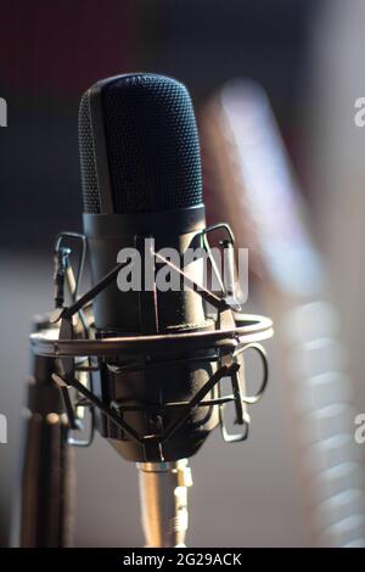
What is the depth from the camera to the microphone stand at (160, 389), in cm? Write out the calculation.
Edge pixels: (65, 234), (65, 547)
Real size across the line of sight ≈ 11.6 cm
Size in the image = 547 - 234 = 313 px
Focal length ≈ 1580 px
Distance = focal length × real size / size in the image = 1580 × 11.6 / 313 = 58.6 cm
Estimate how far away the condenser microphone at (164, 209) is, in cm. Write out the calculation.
Edge pixels: (145, 74), (169, 460)
Real size across the line of sight ≈ 14.3 cm
Size in the image = √((169 - 145)² + (460 - 74)²) = 387 px
Distance = focal length × real size / size in the image = 1580 × 14.3 / 387 = 58.4 cm
